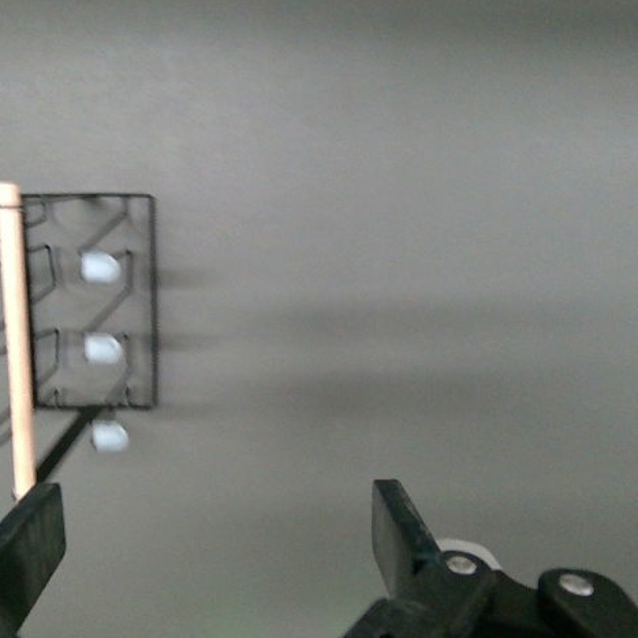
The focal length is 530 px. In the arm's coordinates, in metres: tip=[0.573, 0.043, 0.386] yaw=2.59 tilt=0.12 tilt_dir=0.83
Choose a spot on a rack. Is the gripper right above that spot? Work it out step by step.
Rack: pixel (92, 303)
Spot straight below the gripper: (250, 300)
Error right in the image: about -0.165 m
Error up in the image: about 0.001 m
Image right, in the arm's axes = (cos(yaw), sin(yaw)) = (cos(2.59), sin(2.59)) = (-0.852, 0.524)
Image up, in the arm's axes = (-sin(yaw), cos(yaw)) = (-0.524, -0.852)
Move = error right * image right + error up * image up = -0.165 * (-0.852, 0.524) + 0.001 * (-0.524, -0.852) = (0.140, -0.087) m
Goal = tip + move = (0.573, 0.043) + (0.140, -0.087) = (0.713, -0.044) m
Distance to move = sqrt(0.140^2 + (-0.087)^2) = 0.165 m
Lined up (within 0.02 m)? 0.165 >= 0.02, so no
